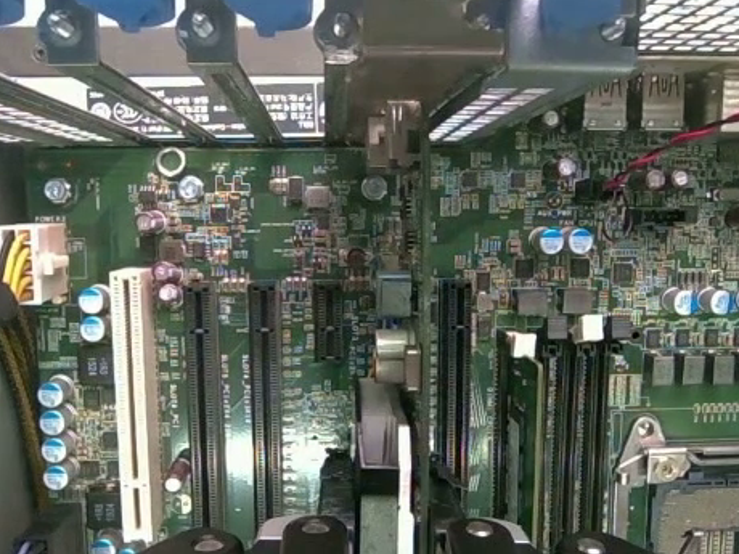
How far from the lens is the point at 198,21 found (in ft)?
0.30

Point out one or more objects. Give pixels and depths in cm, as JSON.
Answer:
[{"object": "bare CPU socket", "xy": [718, 506], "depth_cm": 22.1}, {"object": "motherboard", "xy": [278, 211], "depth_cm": 20.3}, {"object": "gpu", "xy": [384, 517], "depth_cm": 12.5}]

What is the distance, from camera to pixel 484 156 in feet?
0.68

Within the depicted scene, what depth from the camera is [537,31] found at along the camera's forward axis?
0.308 feet

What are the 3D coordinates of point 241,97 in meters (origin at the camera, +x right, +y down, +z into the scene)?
(-0.025, -0.036, 0.125)

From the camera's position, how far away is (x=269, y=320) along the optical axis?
20.6 centimetres

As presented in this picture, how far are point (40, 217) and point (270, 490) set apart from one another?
0.12 metres

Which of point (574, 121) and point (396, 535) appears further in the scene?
point (574, 121)

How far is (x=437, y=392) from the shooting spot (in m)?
0.21

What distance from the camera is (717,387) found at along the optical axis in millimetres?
218

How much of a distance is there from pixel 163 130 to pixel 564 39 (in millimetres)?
124

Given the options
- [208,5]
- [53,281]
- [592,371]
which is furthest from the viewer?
[592,371]

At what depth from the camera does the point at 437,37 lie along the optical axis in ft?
0.31

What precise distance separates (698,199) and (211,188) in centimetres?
16.0

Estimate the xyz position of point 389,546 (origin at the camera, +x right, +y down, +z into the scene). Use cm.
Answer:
(0.4, 5.4, 12.5)

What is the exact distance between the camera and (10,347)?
193 millimetres

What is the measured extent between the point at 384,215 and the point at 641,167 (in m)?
0.08

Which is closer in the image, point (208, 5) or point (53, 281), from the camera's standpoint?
point (208, 5)
